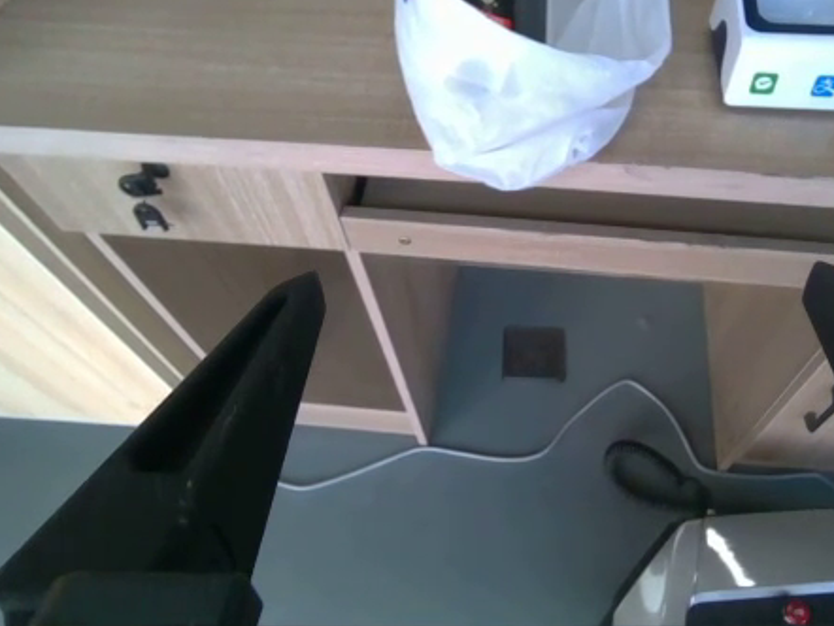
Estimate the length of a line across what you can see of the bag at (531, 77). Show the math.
Real size ≈ 17.0 cm
Opposite edges: (404, 77), (648, 77)
Size in the image = 648 - 404 = 244 px
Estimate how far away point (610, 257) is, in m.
0.566
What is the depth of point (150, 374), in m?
0.847
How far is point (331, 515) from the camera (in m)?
1.018
